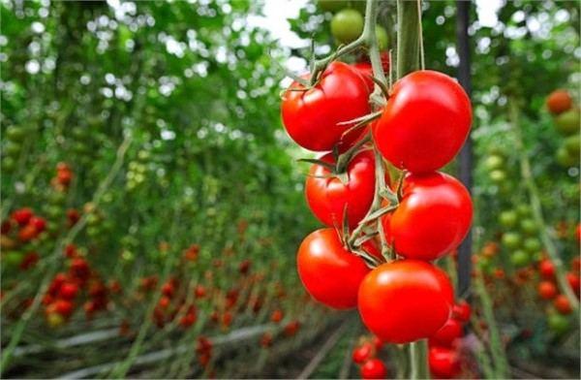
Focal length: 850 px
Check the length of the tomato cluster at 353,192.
20.6 centimetres

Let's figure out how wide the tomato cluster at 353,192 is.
12.0 centimetres

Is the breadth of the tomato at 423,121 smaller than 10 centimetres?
yes

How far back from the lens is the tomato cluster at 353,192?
66.5 centimetres

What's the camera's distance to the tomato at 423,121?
61.9 centimetres

